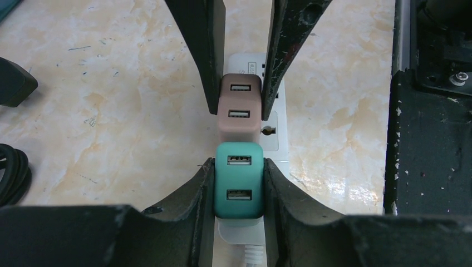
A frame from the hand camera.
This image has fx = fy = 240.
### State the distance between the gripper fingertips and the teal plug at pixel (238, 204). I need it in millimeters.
37 mm

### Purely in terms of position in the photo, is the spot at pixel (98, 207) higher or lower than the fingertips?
lower

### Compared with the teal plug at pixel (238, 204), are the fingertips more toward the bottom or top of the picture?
top

